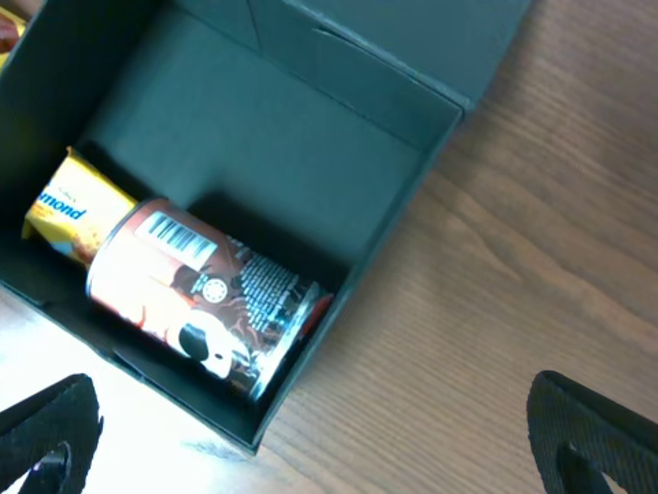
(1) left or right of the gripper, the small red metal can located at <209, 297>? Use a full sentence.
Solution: The side of the gripper that the small red metal can located at <209, 297> is on is the left.
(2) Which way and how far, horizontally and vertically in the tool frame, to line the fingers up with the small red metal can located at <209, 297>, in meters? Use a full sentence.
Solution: The in-plane displacement from the gripper axis to the small red metal can located at <209, 297> amounts to 0.047 meters left and 0.038 meters down.
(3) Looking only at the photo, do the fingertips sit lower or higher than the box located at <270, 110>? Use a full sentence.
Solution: In the photo, the fingertips appear lower than the box located at <270, 110>.
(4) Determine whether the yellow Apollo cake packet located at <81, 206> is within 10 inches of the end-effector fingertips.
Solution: Yes
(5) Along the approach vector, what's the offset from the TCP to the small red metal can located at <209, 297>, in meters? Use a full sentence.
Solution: Measured along the approach axis, the fingertips are short of the small red metal can located at <209, 297> by 0.108 meters.
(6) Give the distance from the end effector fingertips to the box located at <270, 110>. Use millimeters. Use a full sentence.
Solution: The separation between the fingertips and the box located at <270, 110> measures 220 millimeters.
